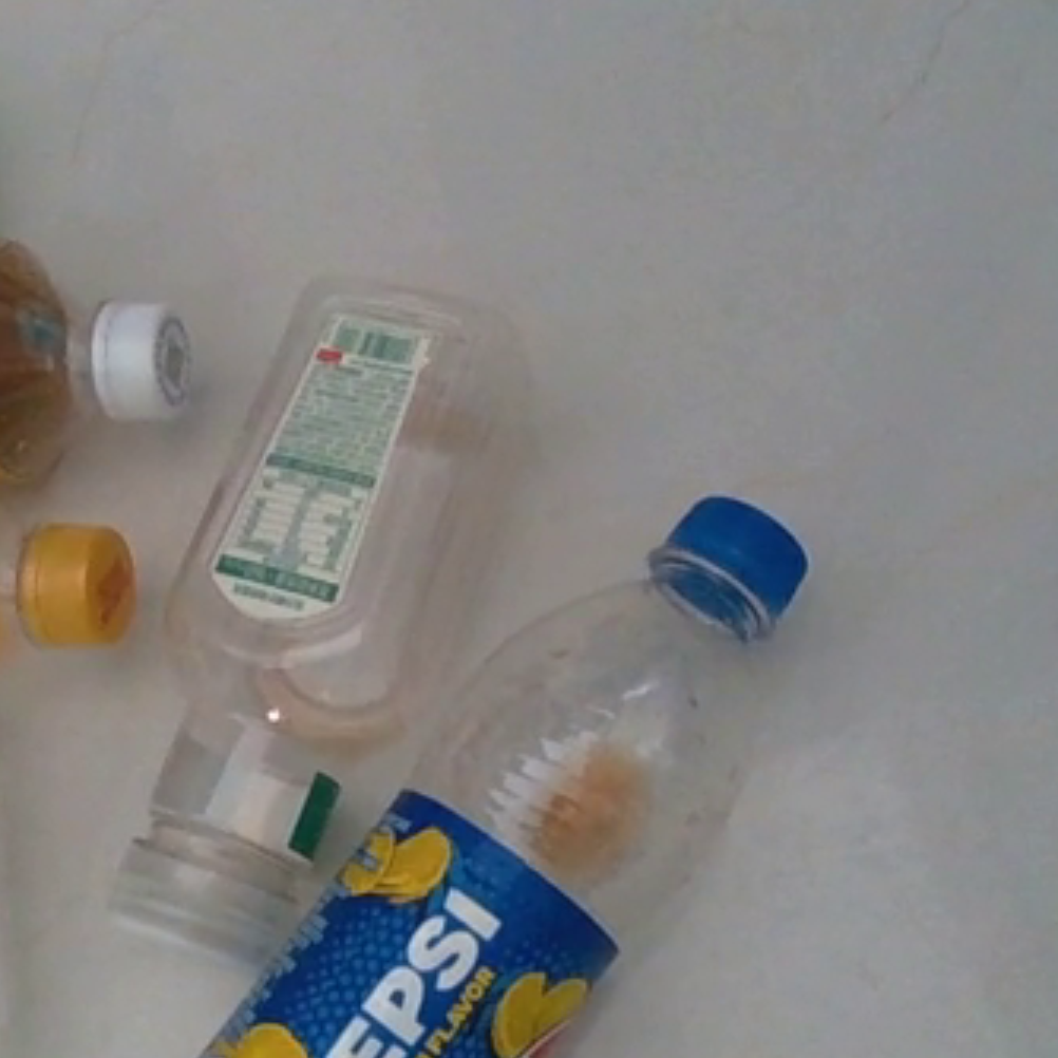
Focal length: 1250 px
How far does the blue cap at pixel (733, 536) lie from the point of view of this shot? About 10.6 inches.
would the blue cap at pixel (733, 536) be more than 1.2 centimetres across Yep.
